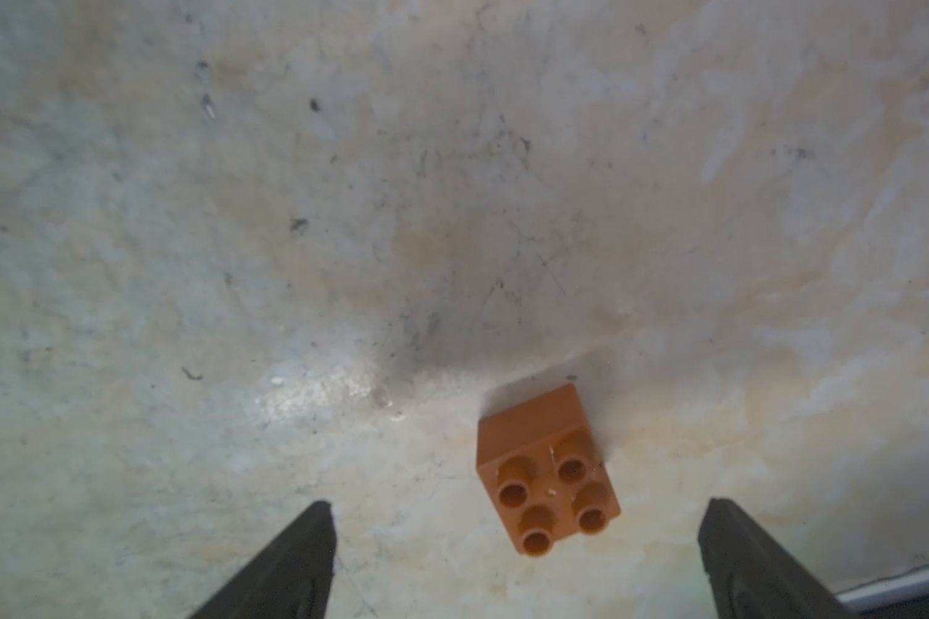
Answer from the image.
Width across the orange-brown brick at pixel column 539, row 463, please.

3.0 centimetres.

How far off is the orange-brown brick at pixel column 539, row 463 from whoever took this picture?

11.0 centimetres.

